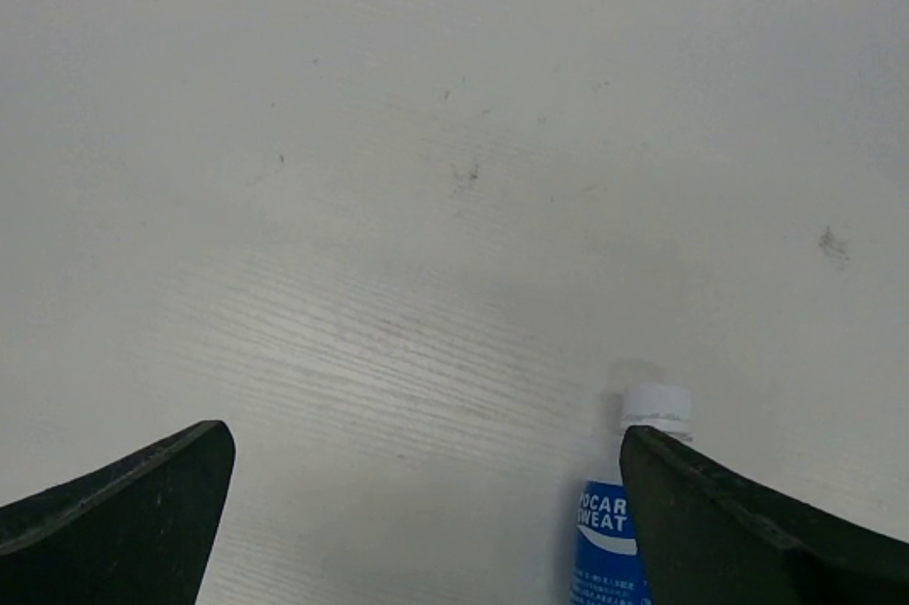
the blue-label bottle located at (609, 563) ahead of fingertips along the approach axis	24 millimeters
the blue-label bottle located at (609, 563) left-right relation to gripper	right
